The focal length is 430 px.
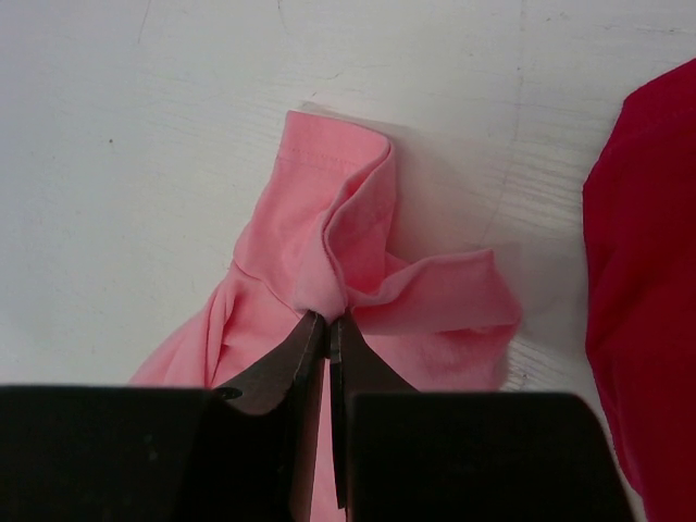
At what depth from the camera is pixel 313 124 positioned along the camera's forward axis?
0.207 m

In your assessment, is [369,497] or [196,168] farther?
[196,168]

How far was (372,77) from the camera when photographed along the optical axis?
192mm

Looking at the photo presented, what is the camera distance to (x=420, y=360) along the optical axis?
0.626ft

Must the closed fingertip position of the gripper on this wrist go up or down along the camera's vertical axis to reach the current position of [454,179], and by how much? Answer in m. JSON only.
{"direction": "up", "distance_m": 0.053}

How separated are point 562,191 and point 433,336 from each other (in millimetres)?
78

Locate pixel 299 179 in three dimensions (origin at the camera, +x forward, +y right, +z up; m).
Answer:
(0.216, -0.025, 0.044)

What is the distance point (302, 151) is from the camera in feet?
0.695

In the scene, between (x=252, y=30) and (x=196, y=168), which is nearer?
(x=252, y=30)

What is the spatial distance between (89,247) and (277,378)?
329mm

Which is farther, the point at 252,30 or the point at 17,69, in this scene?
the point at 17,69

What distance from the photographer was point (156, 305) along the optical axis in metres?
0.306

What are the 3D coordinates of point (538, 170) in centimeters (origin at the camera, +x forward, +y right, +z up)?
(16.2, 7.3, 3.7)

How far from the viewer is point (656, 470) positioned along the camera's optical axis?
12.6 centimetres

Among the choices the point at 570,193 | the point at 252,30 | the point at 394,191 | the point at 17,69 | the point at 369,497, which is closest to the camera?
the point at 369,497

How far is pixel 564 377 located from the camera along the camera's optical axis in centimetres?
16.8

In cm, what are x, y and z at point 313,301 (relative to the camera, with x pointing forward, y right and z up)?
(14.3, -1.2, -1.1)

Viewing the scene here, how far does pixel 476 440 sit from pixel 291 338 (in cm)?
8.1

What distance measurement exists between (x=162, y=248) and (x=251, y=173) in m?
0.100

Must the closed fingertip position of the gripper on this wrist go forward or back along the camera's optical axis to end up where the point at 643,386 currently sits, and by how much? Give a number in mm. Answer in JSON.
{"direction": "back", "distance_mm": 21}

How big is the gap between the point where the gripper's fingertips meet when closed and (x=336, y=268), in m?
0.020

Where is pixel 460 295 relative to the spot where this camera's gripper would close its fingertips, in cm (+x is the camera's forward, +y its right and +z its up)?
(2.1, 5.1, 0.5)

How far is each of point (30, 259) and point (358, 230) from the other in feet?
1.253

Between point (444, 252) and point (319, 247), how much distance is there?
2.19 inches

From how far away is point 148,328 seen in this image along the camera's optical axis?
316 mm

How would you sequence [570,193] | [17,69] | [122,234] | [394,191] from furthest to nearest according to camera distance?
[17,69]
[122,234]
[394,191]
[570,193]

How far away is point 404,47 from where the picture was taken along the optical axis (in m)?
0.182
